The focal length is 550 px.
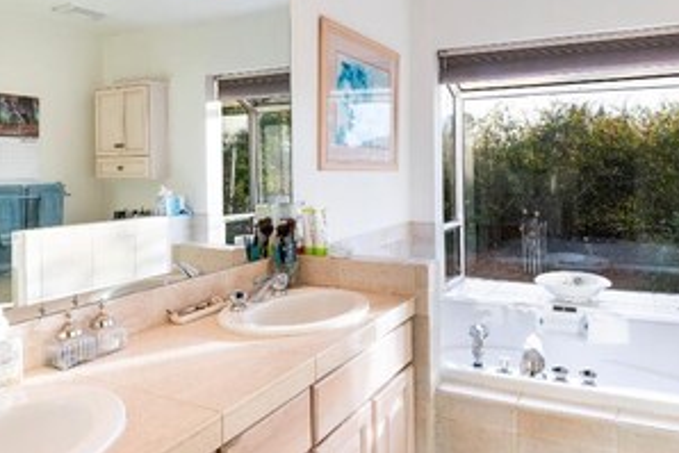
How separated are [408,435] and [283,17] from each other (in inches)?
63.8

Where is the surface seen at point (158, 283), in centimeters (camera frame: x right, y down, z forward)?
(-53, 15, 179)

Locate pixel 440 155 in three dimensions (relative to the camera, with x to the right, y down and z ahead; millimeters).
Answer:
(612, -430, 3156)

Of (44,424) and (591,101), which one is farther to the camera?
(591,101)

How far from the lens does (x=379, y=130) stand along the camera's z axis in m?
2.82

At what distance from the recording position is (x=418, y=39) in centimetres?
310

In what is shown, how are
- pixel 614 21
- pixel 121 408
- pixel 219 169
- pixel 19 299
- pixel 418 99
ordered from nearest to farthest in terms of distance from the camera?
pixel 121 408 < pixel 19 299 < pixel 219 169 < pixel 614 21 < pixel 418 99

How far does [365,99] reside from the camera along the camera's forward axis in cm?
268

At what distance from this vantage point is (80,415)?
1.23 metres

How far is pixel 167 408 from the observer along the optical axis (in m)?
1.22

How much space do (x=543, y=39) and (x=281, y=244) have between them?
1.80m

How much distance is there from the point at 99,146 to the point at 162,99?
26 centimetres

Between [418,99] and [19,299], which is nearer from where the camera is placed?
[19,299]

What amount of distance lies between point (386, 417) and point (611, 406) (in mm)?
758

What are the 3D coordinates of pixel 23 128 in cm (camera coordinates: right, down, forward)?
(-75, -25, 141)

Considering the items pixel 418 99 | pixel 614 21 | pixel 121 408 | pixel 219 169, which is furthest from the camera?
pixel 418 99

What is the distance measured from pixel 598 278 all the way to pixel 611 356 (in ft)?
1.31

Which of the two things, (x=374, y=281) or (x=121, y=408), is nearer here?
(x=121, y=408)

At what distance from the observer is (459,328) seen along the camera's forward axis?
3.03 meters

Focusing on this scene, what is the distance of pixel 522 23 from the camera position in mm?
2797

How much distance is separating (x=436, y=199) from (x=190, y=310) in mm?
1731

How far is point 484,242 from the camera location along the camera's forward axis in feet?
10.9

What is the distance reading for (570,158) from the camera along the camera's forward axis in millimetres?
2975
